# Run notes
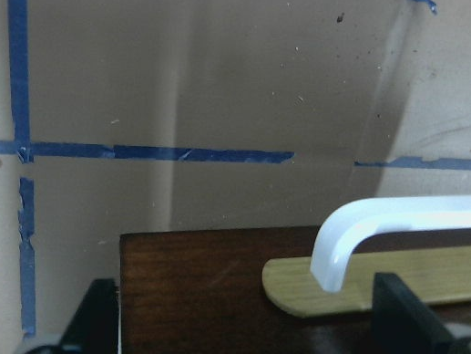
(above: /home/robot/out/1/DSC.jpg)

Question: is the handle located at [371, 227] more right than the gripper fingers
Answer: yes

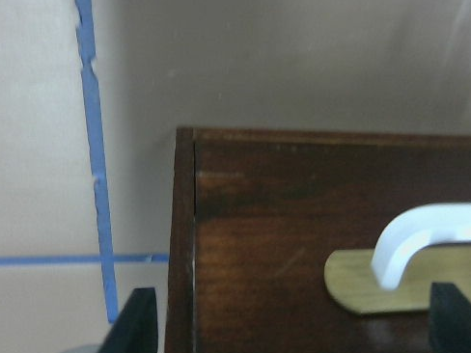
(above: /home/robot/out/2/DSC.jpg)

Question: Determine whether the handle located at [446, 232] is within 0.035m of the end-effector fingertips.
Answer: no

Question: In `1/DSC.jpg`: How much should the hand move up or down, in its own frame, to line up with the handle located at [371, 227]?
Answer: up 0.021m

